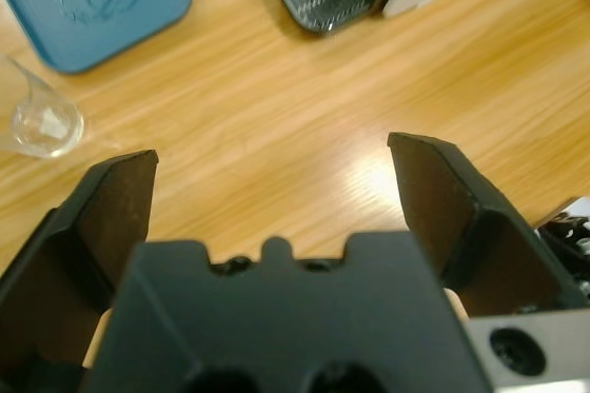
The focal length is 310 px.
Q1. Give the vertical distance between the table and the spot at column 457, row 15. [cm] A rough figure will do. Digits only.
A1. 0

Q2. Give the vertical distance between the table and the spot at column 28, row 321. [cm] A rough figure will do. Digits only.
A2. 25

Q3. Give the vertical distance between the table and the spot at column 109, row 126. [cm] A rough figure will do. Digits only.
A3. 0

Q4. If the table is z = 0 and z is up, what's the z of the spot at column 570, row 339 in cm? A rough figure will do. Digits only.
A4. 27

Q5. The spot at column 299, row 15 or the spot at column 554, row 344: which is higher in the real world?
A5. spot at column 554, row 344

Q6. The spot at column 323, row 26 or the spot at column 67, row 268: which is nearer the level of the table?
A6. spot at column 323, row 26

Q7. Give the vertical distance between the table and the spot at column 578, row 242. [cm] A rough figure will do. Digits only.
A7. 3

